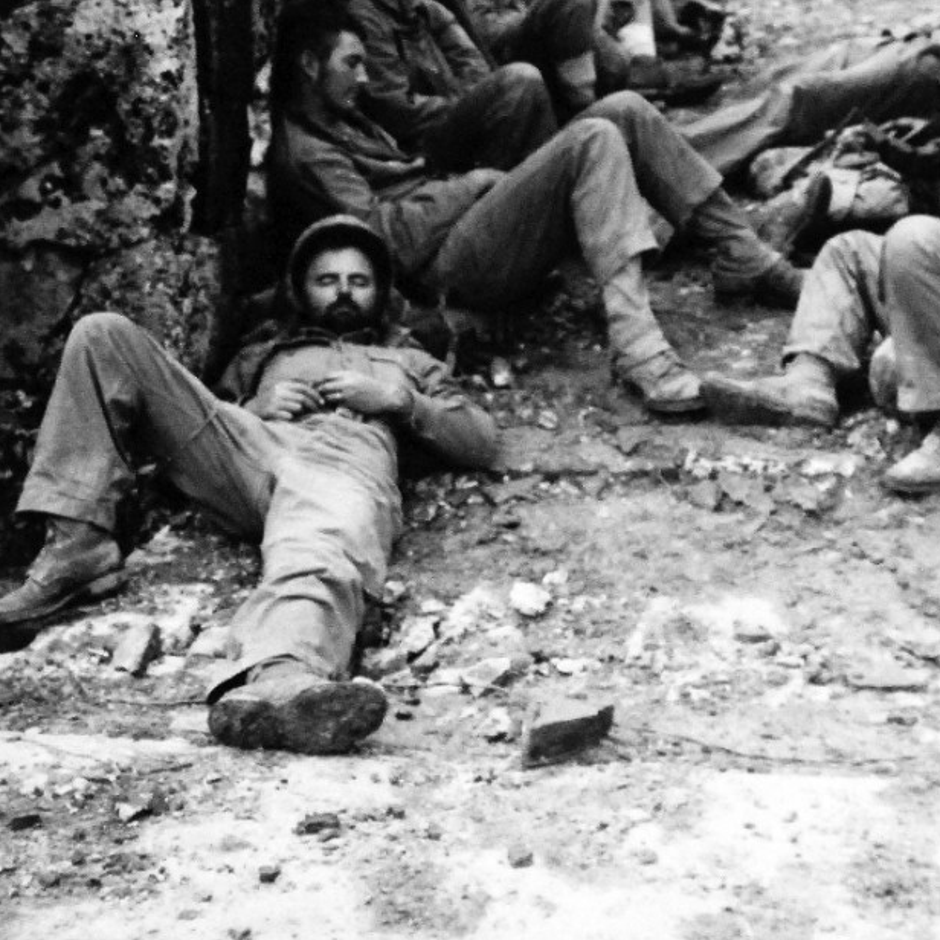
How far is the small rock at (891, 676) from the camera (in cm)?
339.6
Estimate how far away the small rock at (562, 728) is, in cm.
307.6
